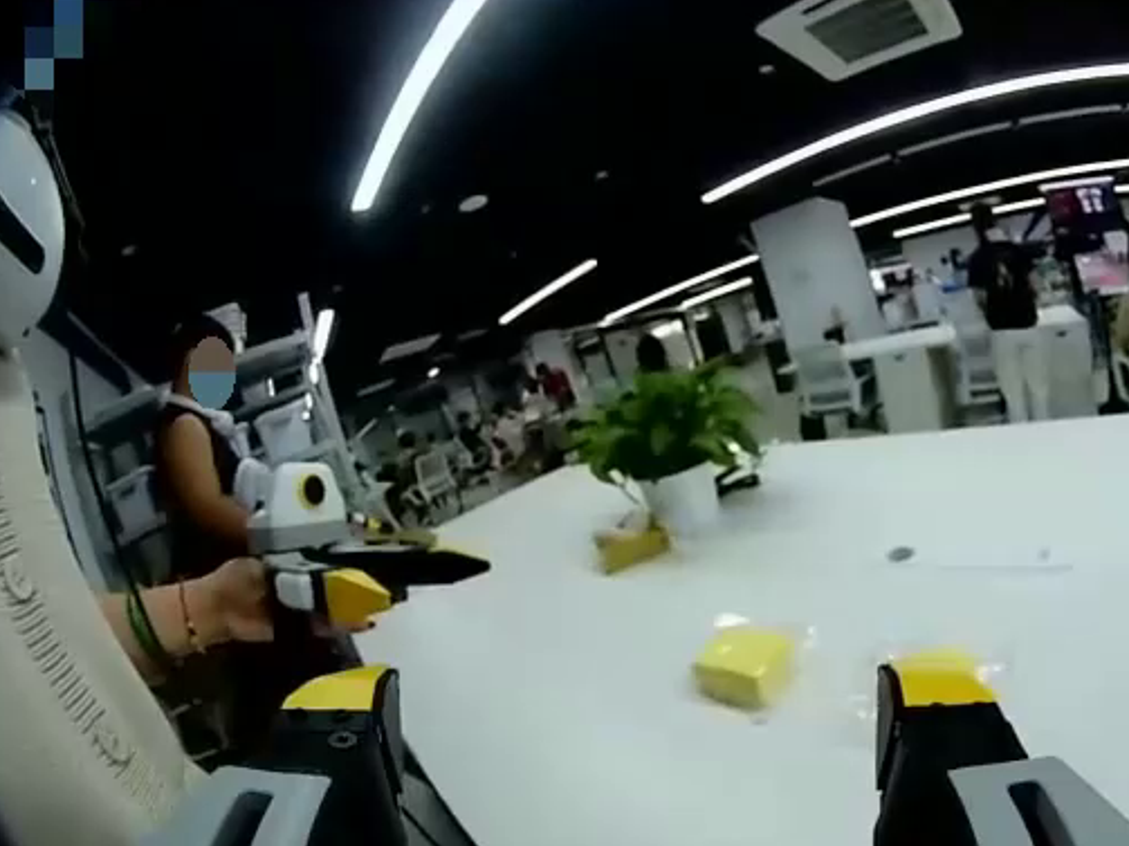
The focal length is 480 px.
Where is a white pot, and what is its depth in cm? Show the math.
Pixel: (681, 501)
Edges: (653, 514), (717, 494)
Size in the image = √((717 - 653)² + (514 - 494)²) = 67 px
Physical size ≈ 13.3 cm
Depth = focal length · physical size / size in the image = 480 · 13.3 / 67 = 95.3 cm
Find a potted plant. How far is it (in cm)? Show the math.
Pixel: (674, 427)
Edges: (640, 484), (722, 377)
Size in the image = √((722 - 640)² + (484 - 377)²) = 135 px
Physical size ≈ 26.5 cm
Depth = focal length · physical size / size in the image = 480 · 26.5 / 135 = 94.2 cm
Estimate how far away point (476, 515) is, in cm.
178.6
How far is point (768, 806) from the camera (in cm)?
29.6
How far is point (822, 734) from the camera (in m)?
0.35
